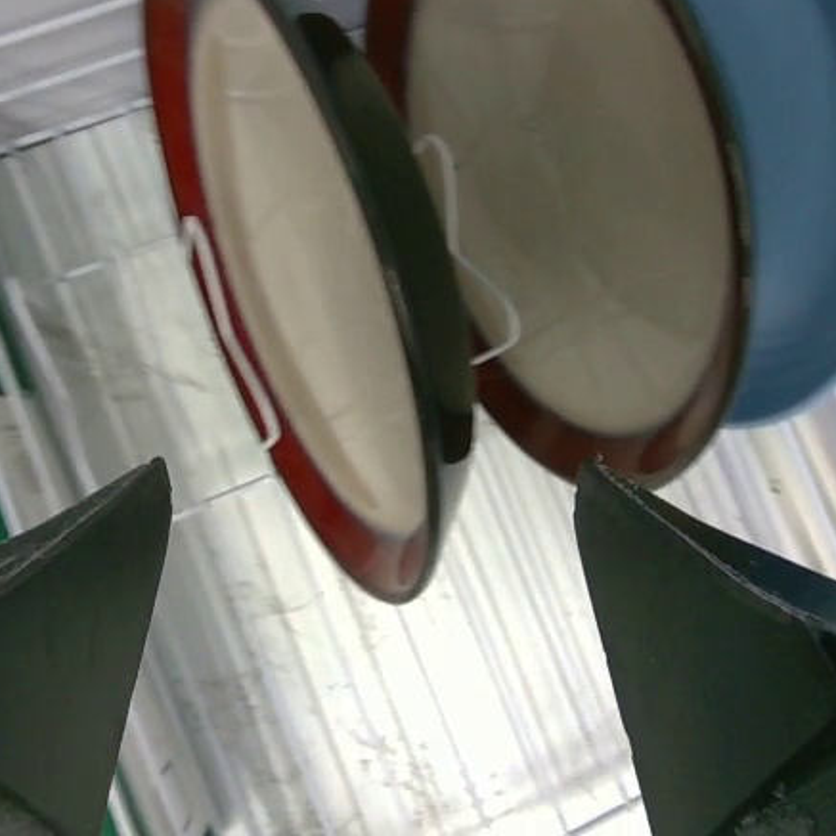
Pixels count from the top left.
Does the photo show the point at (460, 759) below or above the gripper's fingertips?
Below.
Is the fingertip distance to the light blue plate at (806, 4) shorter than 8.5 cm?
No.
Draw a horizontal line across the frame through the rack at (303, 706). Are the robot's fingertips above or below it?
Above.
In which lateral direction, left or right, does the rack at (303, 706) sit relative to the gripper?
left
